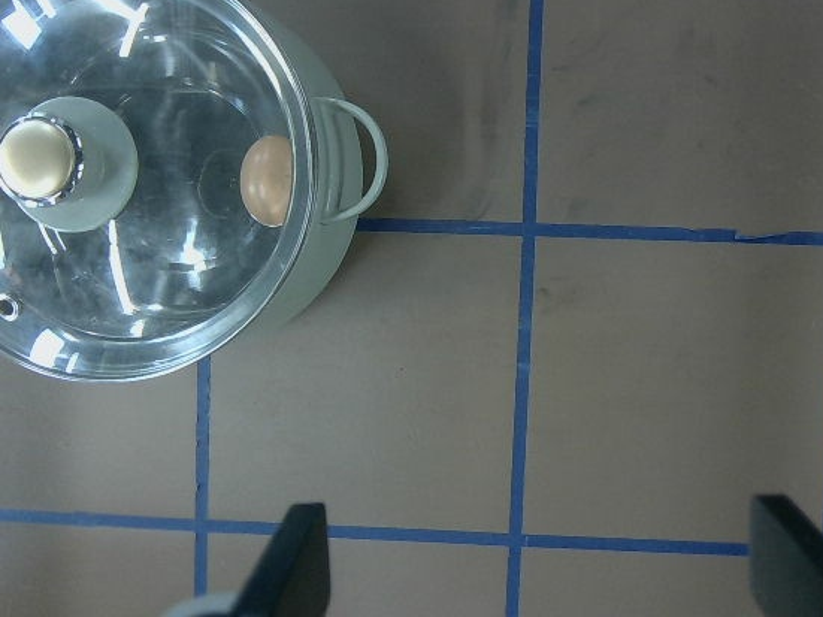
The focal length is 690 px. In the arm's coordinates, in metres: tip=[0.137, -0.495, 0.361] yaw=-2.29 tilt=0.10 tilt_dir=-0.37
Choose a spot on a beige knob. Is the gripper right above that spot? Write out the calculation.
Beige knob: at (38, 154)
Where the gripper would land: (516, 335)
Gap right in the picture ~ -0.220 m
Gap up in the picture ~ 0.110 m
Picture right, in the arm's axes = (cos(yaw), sin(yaw)) = (cos(-2.29), sin(-2.29)) = (-0.659, -0.752)
Picture up, in the arm's axes = (-sin(yaw), cos(yaw)) = (0.752, -0.659)
Move = gap right * picture right + gap up * picture up = -0.220 * (-0.659, -0.752) + 0.110 * (0.752, -0.659) = (0.228, 0.093) m
Goal = tip + move = (0.137, -0.495) + (0.228, 0.093) = (0.365, -0.402) m
Length of the move = sqrt(0.228**2 + 0.093**2) = 0.246 m
Lined up (within 0.02 m)? 0.246 >= 0.02, so no
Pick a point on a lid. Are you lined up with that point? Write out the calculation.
Lid: at (144, 79)
Where the gripper would land: (516, 335)
Gap right in the picture ~ -0.244 m
Gap up in the picture ~ 0.182 m
Picture right, in the arm's axes = (cos(yaw), sin(yaw)) = (cos(-2.29), sin(-2.29)) = (-0.659, -0.752)
Picture up, in the arm's axes = (-sin(yaw), cos(yaw)) = (0.752, -0.659)
Move = gap right * picture right + gap up * picture up = -0.244 * (-0.659, -0.752) + 0.182 * (0.752, -0.659) = (0.298, 0.064) m
Goal = tip + move = (0.137, -0.495) + (0.298, 0.064) = (0.435, -0.431) m
Length of the move = sqrt(0.298**2 + 0.064**2) = 0.305 m
Lined up (within 0.02 m)? 0.305 >= 0.02, so no
